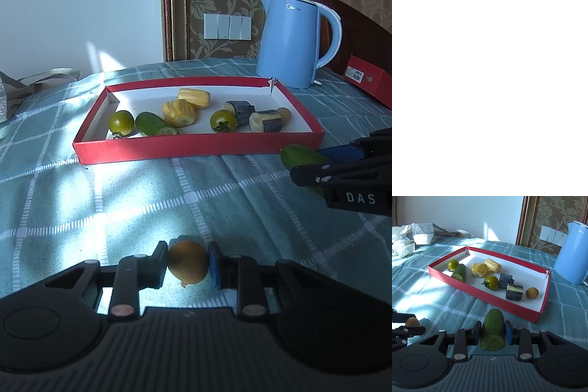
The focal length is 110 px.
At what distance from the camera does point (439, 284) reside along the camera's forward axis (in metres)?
0.28

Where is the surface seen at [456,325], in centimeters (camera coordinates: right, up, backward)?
(-6.3, -5.9, -20.0)

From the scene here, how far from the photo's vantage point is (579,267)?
1.023 ft

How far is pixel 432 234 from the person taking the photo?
47.8cm

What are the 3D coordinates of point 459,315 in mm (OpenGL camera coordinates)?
(-61, -43, -217)

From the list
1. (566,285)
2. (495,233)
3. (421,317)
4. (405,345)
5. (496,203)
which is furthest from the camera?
(495,233)

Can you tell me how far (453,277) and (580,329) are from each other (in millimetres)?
340

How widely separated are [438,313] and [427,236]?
1.622ft

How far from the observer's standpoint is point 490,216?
0.62 m

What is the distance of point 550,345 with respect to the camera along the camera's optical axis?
60mm

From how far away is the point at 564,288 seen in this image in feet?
1.03

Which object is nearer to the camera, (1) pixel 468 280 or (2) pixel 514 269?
(1) pixel 468 280

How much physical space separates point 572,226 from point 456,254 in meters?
0.45

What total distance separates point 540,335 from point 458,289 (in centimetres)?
23.1

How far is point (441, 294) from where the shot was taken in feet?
0.85

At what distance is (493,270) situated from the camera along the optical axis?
0.31 meters

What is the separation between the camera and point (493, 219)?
0.63 metres

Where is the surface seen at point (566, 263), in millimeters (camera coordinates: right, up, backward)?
(287, 116, -342)

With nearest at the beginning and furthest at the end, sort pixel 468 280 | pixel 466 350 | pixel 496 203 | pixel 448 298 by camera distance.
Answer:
pixel 466 350 → pixel 448 298 → pixel 468 280 → pixel 496 203

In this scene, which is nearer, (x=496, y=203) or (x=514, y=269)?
(x=514, y=269)

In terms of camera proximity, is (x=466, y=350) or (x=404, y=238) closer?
(x=466, y=350)

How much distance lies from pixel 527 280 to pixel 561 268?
18.3 cm
